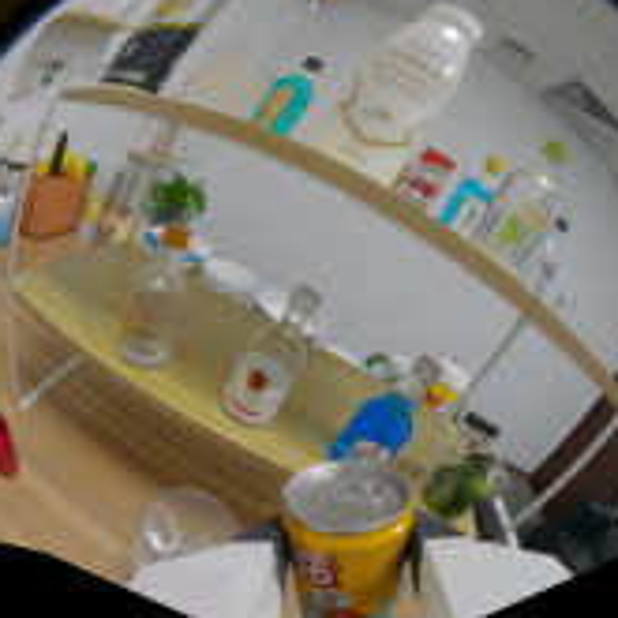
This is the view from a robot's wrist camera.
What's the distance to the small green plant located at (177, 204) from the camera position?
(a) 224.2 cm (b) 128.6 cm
(b) 128.6 cm
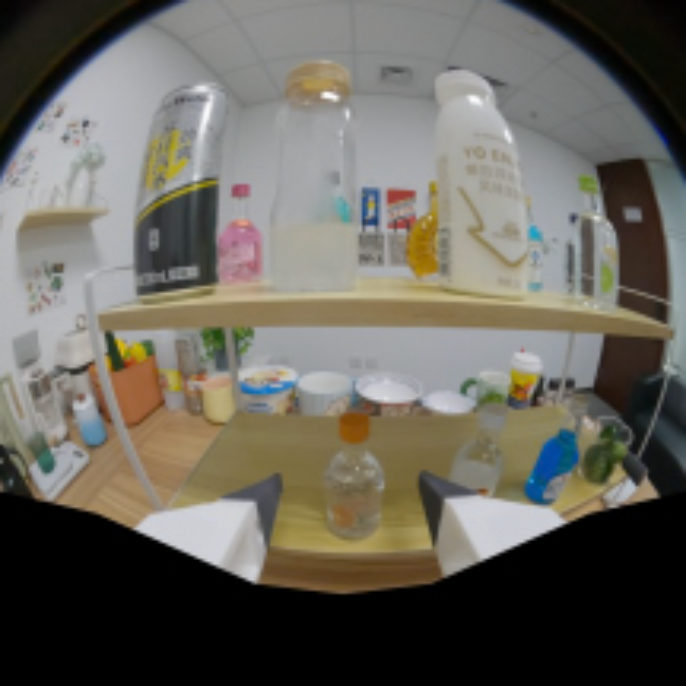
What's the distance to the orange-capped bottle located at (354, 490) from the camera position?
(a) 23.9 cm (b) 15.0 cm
(b) 15.0 cm
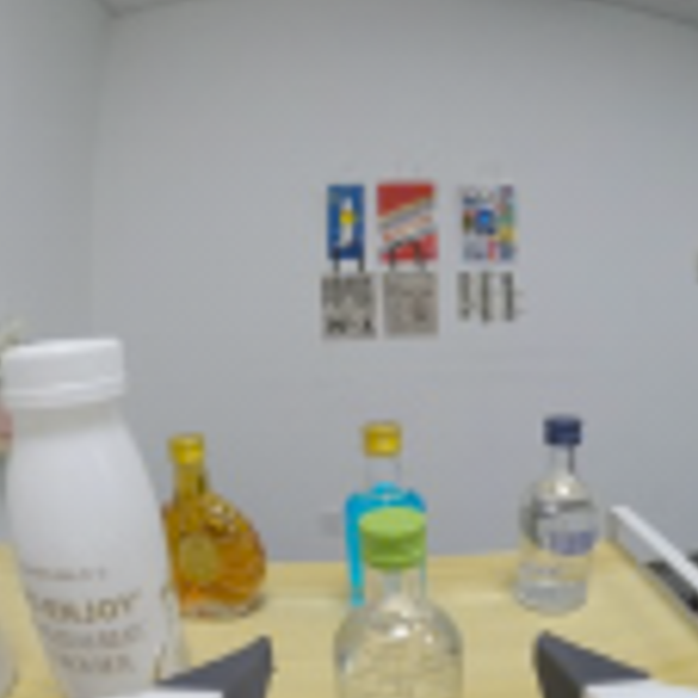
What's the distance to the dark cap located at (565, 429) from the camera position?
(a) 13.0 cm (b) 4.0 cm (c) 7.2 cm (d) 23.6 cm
(d) 23.6 cm
